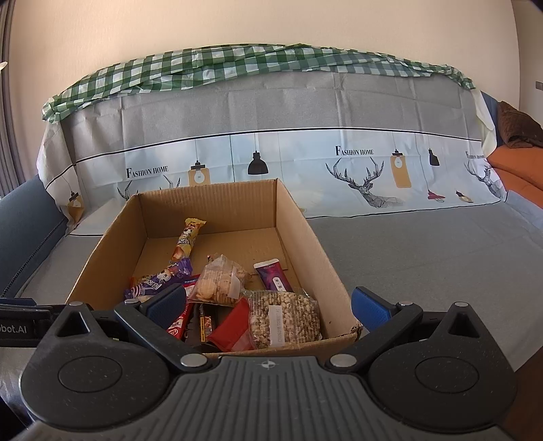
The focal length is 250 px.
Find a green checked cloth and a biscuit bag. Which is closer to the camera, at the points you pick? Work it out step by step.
Green checked cloth: pixel (237, 64), depth ≈ 60.7 cm
Biscuit bag: pixel (219, 279), depth ≈ 31.3 cm
Depths: 31.3 < 60.7
Closer: biscuit bag
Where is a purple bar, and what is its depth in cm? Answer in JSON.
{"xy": [159, 279], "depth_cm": 33.9}
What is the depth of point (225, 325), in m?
0.280
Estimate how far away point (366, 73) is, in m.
0.666
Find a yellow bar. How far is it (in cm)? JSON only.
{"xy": [188, 237], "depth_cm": 42.8}
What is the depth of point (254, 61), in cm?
61.2
